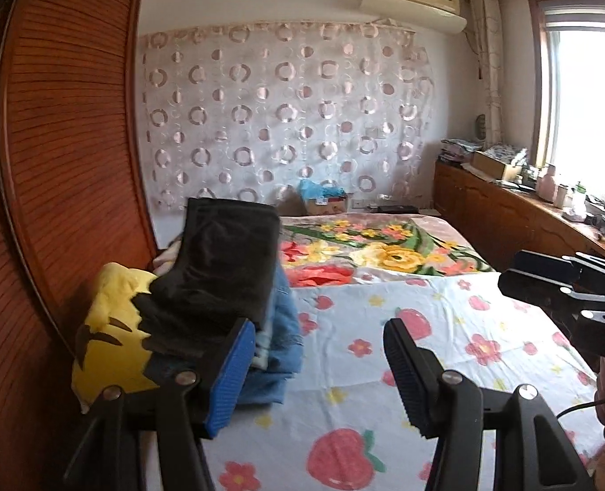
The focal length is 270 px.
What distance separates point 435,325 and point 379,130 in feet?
6.21

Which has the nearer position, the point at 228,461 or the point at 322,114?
the point at 228,461

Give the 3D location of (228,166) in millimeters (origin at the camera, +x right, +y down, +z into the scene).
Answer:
(-570, -602, 1963)

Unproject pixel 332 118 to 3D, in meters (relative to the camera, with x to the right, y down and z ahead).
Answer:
(0.217, -0.964, 1.897)

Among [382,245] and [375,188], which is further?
[375,188]

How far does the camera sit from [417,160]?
2.06 meters

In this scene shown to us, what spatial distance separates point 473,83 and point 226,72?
2097mm

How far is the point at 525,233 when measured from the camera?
122.4cm

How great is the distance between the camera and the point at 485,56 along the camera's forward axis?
1402 millimetres

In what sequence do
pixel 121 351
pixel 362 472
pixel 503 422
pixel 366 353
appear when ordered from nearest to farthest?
pixel 503 422 → pixel 362 472 → pixel 366 353 → pixel 121 351

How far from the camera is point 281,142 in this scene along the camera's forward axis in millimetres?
1941

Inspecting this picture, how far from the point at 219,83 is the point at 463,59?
2063mm

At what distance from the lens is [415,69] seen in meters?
1.71

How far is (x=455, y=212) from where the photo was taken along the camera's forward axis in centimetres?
192.8

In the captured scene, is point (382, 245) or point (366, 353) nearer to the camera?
point (366, 353)

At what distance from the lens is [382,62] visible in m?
1.69

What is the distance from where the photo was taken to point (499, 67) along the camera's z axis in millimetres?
1382

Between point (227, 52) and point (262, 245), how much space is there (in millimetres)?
1914

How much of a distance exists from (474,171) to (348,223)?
3.689 ft

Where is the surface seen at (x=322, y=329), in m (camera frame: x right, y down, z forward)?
(0.031, 0.132, 0.411)

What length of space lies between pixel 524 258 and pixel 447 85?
2.39m

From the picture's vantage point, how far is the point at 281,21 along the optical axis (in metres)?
1.49

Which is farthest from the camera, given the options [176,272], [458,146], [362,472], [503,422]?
[458,146]
